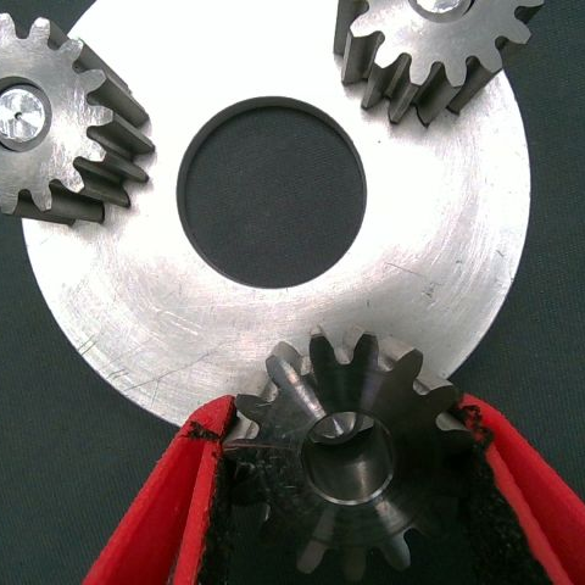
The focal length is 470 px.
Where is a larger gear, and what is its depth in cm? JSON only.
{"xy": [356, 438], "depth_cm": 8.9}
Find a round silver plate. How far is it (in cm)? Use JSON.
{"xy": [179, 335], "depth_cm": 13.1}
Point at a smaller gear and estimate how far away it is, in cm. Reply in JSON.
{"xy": [423, 54], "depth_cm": 9.9}
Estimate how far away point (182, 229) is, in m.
0.130
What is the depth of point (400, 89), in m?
0.110
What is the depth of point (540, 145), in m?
0.135
